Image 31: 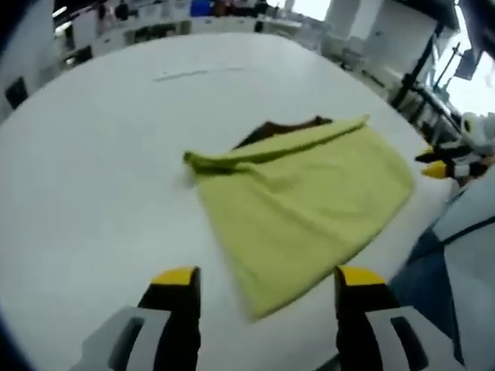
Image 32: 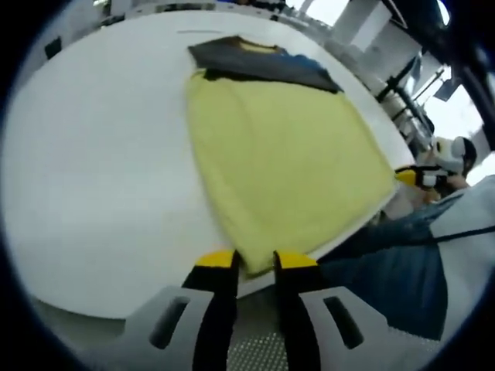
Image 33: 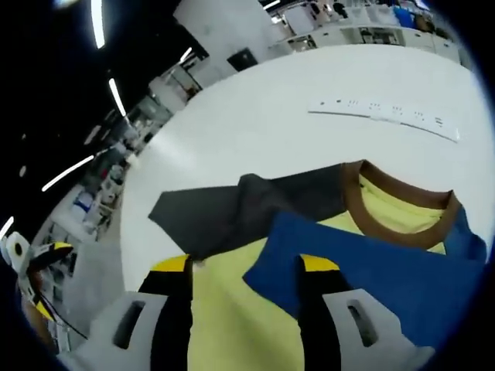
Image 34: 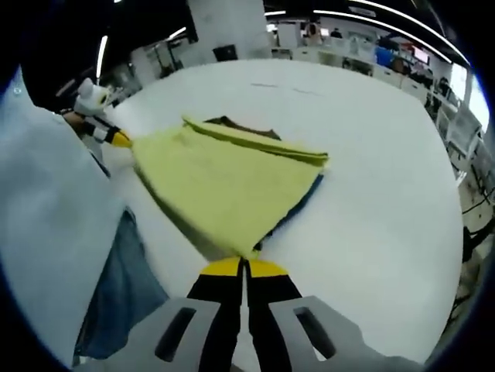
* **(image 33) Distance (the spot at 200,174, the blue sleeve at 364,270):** 34.2cm
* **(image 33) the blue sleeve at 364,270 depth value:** 9.6cm
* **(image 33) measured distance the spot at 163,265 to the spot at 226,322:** 11.2cm
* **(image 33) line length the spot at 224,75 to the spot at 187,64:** 291.3cm
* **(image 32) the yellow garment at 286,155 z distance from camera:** 18.0cm
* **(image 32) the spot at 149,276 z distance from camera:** 9.1cm
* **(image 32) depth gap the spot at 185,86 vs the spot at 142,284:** 9.8cm
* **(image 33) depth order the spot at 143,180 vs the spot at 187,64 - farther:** the spot at 187,64
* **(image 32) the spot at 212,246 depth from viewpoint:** 11.8cm
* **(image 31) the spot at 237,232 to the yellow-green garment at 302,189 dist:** 9.6cm
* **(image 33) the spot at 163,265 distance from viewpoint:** 9.0cm
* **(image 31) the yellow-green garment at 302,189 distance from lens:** 22.4cm
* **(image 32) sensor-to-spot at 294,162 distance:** 18.0cm
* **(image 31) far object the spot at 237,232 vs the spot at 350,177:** the spot at 350,177
